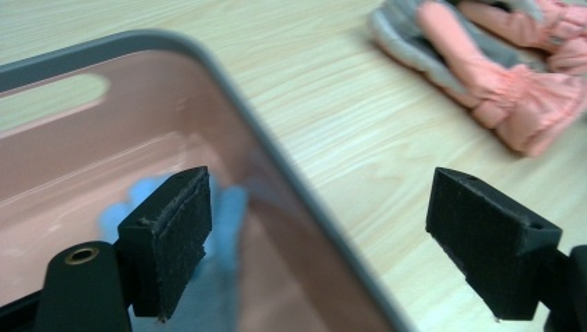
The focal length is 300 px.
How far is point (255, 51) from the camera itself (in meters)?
0.297

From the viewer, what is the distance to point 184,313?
0.173 m

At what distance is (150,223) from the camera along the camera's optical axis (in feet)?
0.208

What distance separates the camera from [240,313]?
0.188 metres

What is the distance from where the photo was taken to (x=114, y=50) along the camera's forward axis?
160mm

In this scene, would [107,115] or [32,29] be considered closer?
[107,115]

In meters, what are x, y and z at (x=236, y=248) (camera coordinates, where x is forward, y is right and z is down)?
(0.199, -0.038, 0.054)

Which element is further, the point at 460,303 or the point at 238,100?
the point at 460,303

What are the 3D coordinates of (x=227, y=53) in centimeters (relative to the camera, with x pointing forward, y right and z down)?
(29.1, -6.4, -11.0)

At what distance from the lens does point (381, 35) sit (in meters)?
0.296

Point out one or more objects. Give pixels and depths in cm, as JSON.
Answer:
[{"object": "blue glove", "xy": [222, 228], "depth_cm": 19.3}]

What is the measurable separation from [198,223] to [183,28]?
27.8 centimetres

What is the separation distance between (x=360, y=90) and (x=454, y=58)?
8.6cm

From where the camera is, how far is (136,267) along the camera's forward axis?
0.064m

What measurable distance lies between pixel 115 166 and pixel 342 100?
0.196 meters

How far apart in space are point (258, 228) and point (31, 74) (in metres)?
0.152

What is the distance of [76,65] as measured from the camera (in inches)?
6.08

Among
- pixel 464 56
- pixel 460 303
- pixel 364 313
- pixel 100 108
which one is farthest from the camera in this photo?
pixel 464 56
